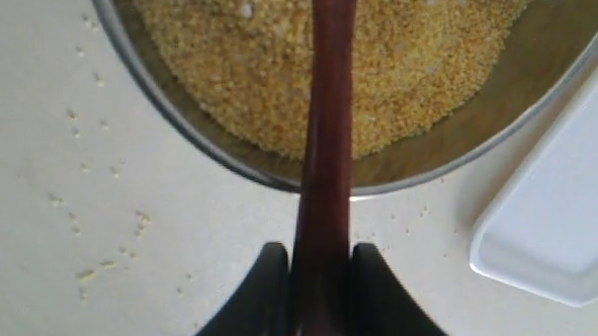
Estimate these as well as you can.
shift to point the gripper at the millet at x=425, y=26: right 1.1 in and up 2.2 in
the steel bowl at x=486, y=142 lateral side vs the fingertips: right
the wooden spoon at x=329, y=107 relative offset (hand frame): right 0.1 in, up 1.7 in and back 0.0 in
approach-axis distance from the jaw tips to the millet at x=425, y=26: 1.4 in
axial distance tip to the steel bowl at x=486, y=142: 1.1 in
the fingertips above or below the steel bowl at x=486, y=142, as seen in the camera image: below
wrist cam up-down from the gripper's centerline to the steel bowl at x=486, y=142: up 1.0 in
